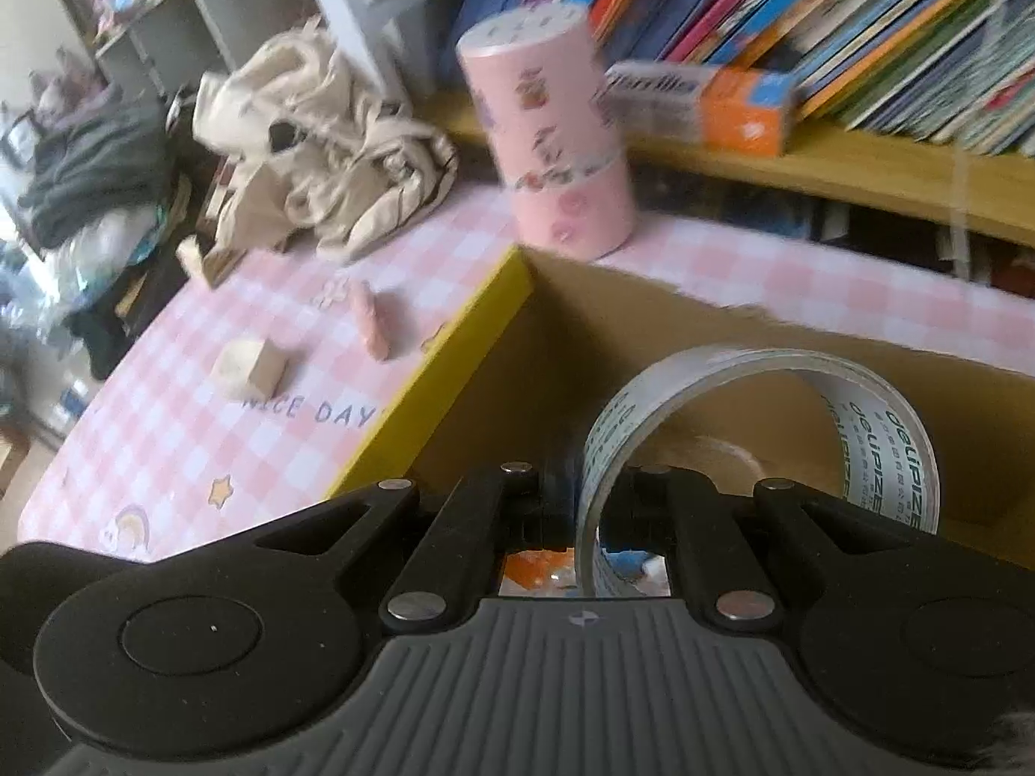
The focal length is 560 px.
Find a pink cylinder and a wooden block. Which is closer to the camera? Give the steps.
Pink cylinder: pixel (554, 133), depth ~ 31.8 cm
Wooden block: pixel (251, 370), depth ~ 36.1 cm
Comparison: 31.8 < 36.1
Closer: pink cylinder
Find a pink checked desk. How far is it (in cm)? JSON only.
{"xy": [224, 411], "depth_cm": 38.2}
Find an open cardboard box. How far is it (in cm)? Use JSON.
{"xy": [998, 436], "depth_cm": 15.9}
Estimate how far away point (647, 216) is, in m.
0.41
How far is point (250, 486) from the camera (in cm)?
32.8
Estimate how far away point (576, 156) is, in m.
0.33
